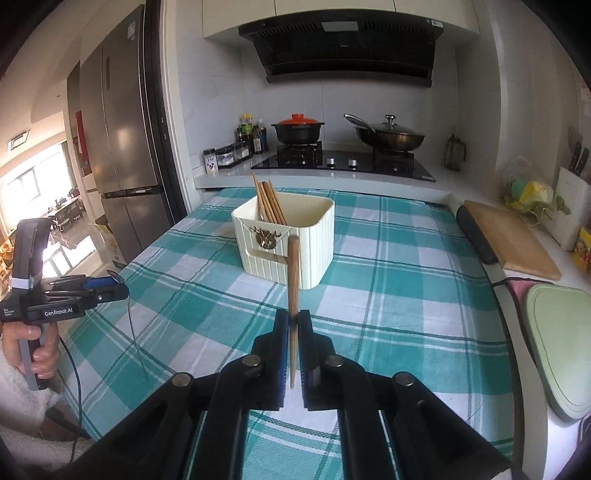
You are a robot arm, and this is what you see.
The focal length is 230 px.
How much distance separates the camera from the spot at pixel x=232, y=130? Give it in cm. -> around 113.3 cm
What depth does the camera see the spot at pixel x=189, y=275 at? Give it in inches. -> around 18.1 in
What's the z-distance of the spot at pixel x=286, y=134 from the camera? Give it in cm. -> around 94.3 cm
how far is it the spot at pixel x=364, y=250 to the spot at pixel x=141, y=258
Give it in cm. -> around 57.5 cm
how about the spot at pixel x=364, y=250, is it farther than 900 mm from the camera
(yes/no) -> no
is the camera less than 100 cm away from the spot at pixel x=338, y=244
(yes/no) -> yes
